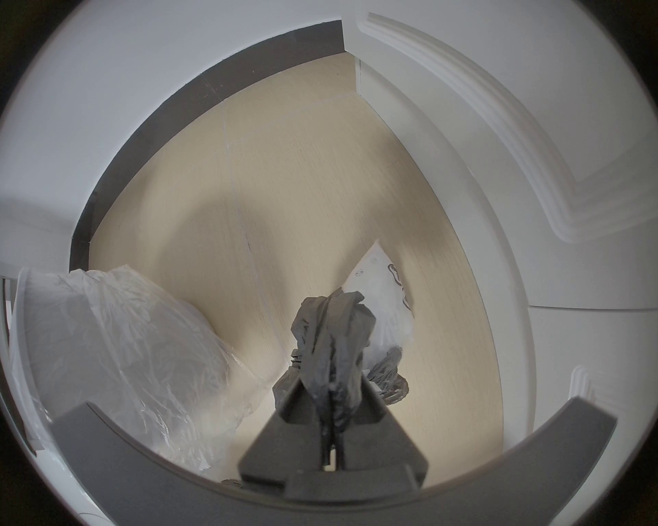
Input: Say the depth of the surface at (346, 270). No need to be exact.
Output: The camera is 21 centimeters from the surface at (346, 270).
Input: How far is the surface at (396, 190) from me, looking through this camera? No need to be exact.
Output: 22 centimeters, roughly.
Input: What's the range from the camera to the surface at (261, 264)? No need to be exact.
Output: Approximately 23 centimeters.
Input: camera to the surface at (324, 149) distance pls
No need to be exact.
Output: 24 centimeters.
Input: Compute the norm of the vector from the surface at (261, 264) to the surface at (396, 190). No need to be exact.
Output: Somewhere around 21 centimeters.
Input: Tell me the distance from the viewpoint to the surface at (255, 342). No need to be exact.
Output: The camera is 22 centimeters from the surface at (255, 342).
Input: Camera-to-surface at (455, 368) range? No need to be exact.
Output: I'd say 18 centimeters.
Input: Need depth of the surface at (432, 351) from the camera. No need to be exact.
Output: About 19 centimeters.
